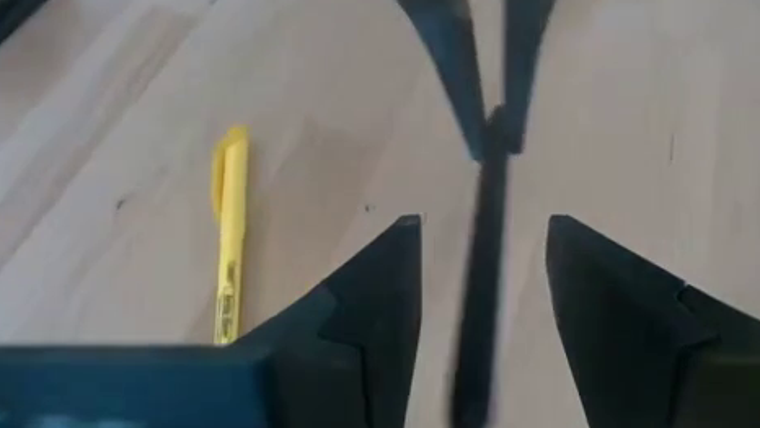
how much distance between gripper fingers and the yellow highlighter
A rough figure will do. 20cm
